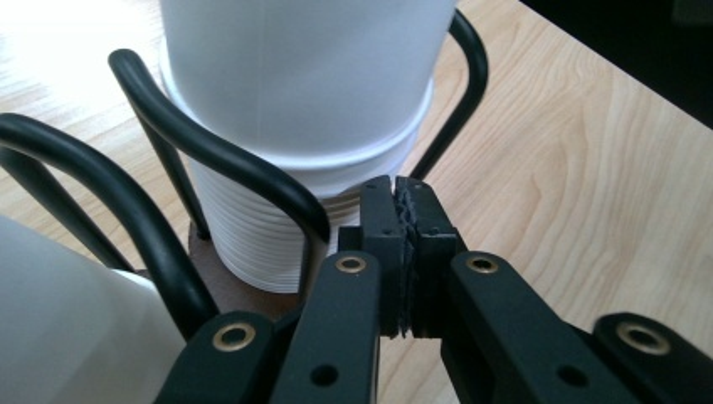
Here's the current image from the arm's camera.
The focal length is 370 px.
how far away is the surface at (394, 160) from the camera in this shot About 9.9 cm.
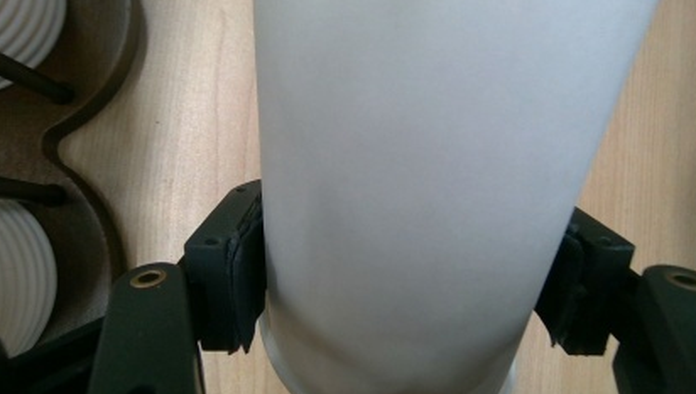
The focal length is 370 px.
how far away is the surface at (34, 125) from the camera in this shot About 13.3 cm.
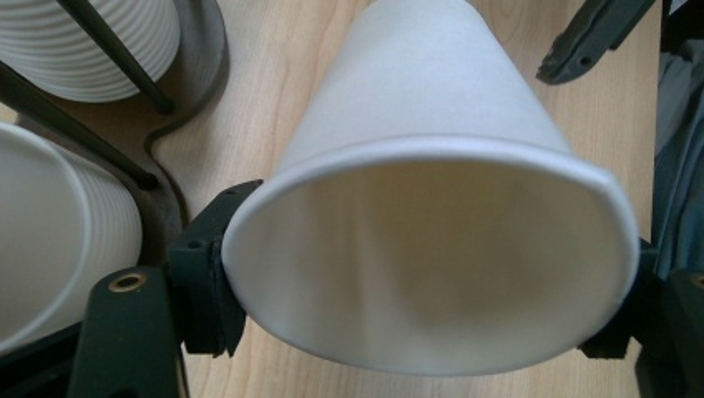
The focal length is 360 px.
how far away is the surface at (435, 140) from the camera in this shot About 4.4 cm.
